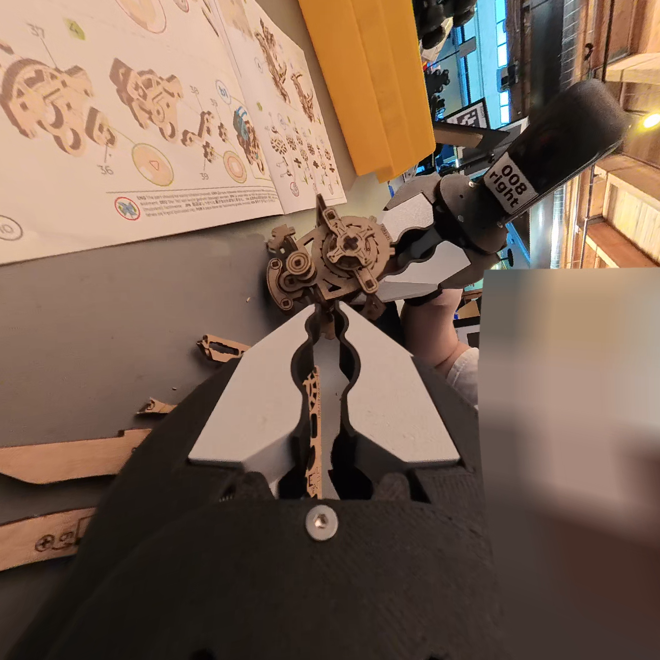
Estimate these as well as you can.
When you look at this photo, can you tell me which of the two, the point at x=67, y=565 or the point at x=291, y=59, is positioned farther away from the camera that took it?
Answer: The point at x=291, y=59
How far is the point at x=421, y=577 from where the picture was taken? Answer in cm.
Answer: 4 centimeters
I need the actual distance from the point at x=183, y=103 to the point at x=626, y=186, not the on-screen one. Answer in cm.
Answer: 563 centimeters
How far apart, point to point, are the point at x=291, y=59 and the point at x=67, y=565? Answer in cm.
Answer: 34 centimeters
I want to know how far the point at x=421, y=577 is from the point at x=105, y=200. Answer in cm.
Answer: 13 centimeters
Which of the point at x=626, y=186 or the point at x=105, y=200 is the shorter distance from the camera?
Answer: The point at x=105, y=200
